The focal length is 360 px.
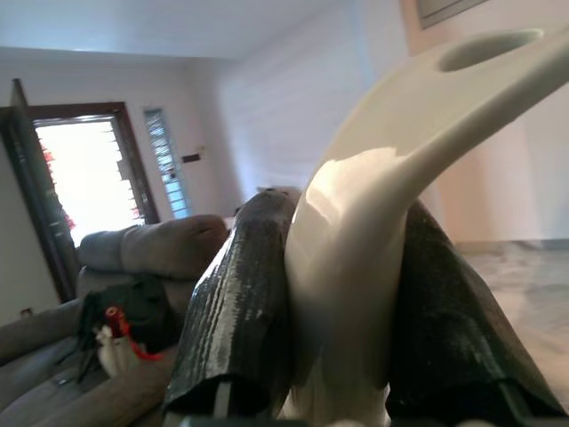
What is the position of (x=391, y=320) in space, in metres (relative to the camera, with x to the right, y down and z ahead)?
(0.019, 0.020, 0.063)

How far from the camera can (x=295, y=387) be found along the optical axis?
0.07m

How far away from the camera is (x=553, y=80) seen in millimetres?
78

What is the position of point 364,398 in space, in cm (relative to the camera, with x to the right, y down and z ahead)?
(1.5, 3.6, 6.8)

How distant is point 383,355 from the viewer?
0.211 ft

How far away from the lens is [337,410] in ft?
0.23

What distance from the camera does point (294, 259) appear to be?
0.07 m

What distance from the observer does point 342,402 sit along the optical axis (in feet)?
0.23

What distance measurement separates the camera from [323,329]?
0.06 meters

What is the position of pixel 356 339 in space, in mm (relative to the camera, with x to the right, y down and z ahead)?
(12, 22, 62)

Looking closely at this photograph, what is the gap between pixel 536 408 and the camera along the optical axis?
77 millimetres

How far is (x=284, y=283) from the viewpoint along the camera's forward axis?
0.214ft
